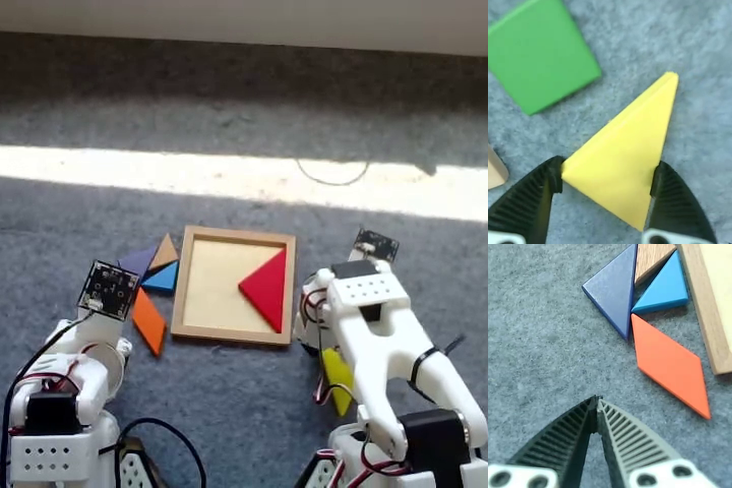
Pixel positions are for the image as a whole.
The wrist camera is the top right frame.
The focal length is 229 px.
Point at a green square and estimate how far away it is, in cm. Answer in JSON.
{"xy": [534, 54], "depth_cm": 8.2}
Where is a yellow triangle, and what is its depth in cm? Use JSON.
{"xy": [624, 163], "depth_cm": 10.7}
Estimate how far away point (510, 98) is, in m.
0.101
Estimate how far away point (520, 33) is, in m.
0.078
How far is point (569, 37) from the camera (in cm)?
8.0
